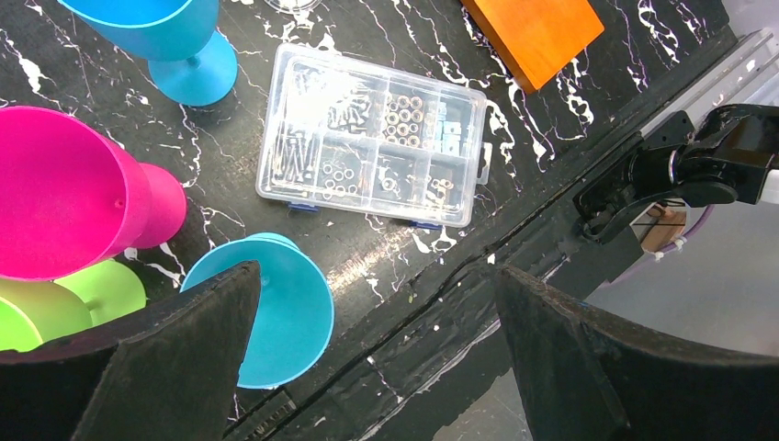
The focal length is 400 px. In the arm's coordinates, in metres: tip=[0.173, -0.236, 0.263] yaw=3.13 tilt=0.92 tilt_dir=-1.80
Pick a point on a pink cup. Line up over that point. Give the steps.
Pink cup: pixel (93, 202)
Going straight down, the gripper lands at: (311, 245)
Error right in the picture ≈ -0.161 m
Error up in the picture ≈ 0.034 m
Picture right, in the arm's axes = (cos(yaw), sin(yaw)) = (cos(3.13), sin(3.13)) = (-1.000, 0.012)
Picture up, in the arm's axes = (-sin(yaw), cos(yaw)) = (-0.012, -1.000)
Move = error right × picture right + error up × picture up = -0.161 × (-1.000, 0.012) + 0.034 × (-0.012, -1.000) = (0.161, -0.036) m
Goal = tip + move = (0.173, -0.236) + (0.161, -0.036) = (0.334, -0.272) m
Distance to move = √(0.161² + (-0.036)²) = 0.165 m
Lined up before moving (within 0.02 m)? 0.165 ≥ 0.02, so no
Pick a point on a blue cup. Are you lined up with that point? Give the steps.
Blue cup: pixel (296, 311)
Going straight down, the gripper lands at: (311, 245)
Error right in the picture ≈ -0.022 m
Error up in the picture ≈ -0.038 m
Picture right, in the arm's axes = (cos(yaw), sin(yaw)) = (cos(3.13), sin(3.13)) = (-1.000, 0.012)
Picture up, in the arm's axes = (-sin(yaw), cos(yaw)) = (-0.012, -1.000)
Move = error right × picture right + error up × picture up = -0.022 × (-1.000, 0.012) + (-0.038) × (-0.012, -1.000) = (0.022, 0.038) m
Goal = tip + move = (0.173, -0.236) + (0.022, 0.038) = (0.195, -0.198) m
Distance to move = √(0.022² + 0.038²) = 0.044 m
Lined up (within 0.02 m)? 0.044 ≥ 0.02, so no
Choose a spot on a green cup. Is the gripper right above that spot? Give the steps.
Green cup: pixel (44, 312)
Going straight down, the gripper lands at: (311, 245)
Error right in the picture ≈ -0.152 m
Error up in the picture ≈ -0.028 m
Picture right, in the arm's axes = (cos(yaw), sin(yaw)) = (cos(3.13), sin(3.13)) = (-1.000, 0.012)
Picture up, in the arm's axes = (-sin(yaw), cos(yaw)) = (-0.012, -1.000)
Move = error right × picture right + error up × picture up = -0.152 × (-1.000, 0.012) + (-0.028) × (-0.012, -1.000) = (0.152, 0.026) m
Goal = tip + move = (0.173, -0.236) + (0.152, 0.026) = (0.325, -0.210) m
Distance to move = √(0.152² + 0.026²) = 0.154 m
Lined up (within 0.02 m)? 0.154 ≥ 0.02, so no
